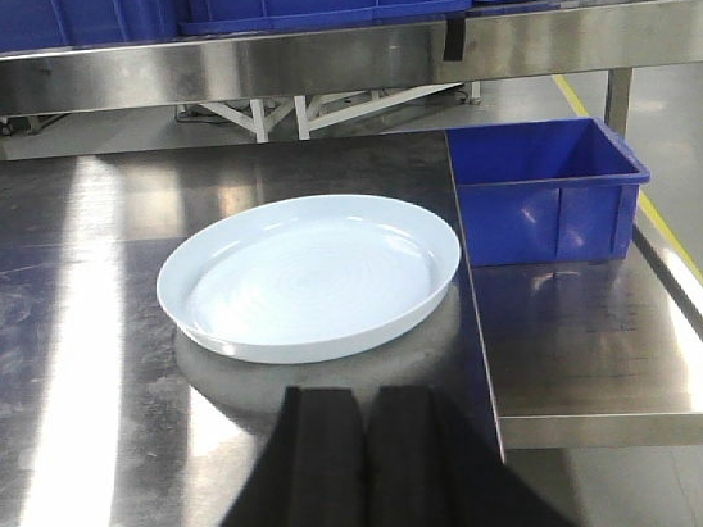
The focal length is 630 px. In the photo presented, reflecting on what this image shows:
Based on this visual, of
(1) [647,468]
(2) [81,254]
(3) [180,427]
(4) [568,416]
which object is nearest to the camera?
(3) [180,427]

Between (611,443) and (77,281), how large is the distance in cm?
69.5

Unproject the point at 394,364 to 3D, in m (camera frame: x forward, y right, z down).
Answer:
(0.320, 0.022, 0.051)

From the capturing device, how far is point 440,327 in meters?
0.34

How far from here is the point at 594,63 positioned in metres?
0.57

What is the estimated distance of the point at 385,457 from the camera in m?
0.09

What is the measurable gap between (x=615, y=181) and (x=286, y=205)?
0.78m

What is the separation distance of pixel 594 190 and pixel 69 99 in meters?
0.83

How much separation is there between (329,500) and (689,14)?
600mm

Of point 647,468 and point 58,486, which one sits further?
point 647,468

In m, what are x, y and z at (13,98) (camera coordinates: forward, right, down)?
(0.651, -0.340, -0.167)

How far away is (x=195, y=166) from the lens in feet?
2.00

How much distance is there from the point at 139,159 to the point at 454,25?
0.33 meters

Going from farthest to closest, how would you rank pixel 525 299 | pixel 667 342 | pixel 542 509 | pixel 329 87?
pixel 525 299 > pixel 667 342 > pixel 329 87 > pixel 542 509

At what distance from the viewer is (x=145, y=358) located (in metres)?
0.35

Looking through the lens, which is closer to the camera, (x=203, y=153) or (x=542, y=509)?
(x=542, y=509)

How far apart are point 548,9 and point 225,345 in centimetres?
43.5

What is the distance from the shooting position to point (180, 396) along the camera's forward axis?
0.32m

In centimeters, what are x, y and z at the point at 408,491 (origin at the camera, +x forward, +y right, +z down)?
(8.7, 0.8, 3.1)

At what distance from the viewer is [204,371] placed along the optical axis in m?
0.33

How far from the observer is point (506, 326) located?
3.351ft

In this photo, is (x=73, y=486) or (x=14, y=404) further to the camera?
(x=14, y=404)

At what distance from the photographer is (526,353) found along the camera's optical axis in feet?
3.14
